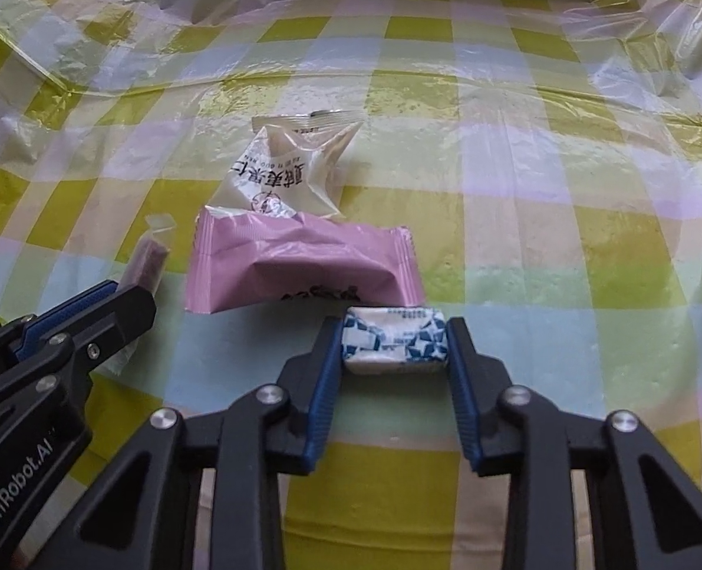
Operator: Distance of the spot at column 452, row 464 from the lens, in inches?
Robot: approximately 4.2 inches
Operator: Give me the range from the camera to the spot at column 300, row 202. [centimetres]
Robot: approximately 14.4 centimetres
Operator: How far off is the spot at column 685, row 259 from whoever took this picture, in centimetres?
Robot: approximately 12.5 centimetres
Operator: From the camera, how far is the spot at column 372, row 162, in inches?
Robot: approximately 6.7 inches
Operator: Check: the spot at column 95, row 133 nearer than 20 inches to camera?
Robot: yes
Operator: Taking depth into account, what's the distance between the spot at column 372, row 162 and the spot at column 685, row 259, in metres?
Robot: approximately 0.172 metres
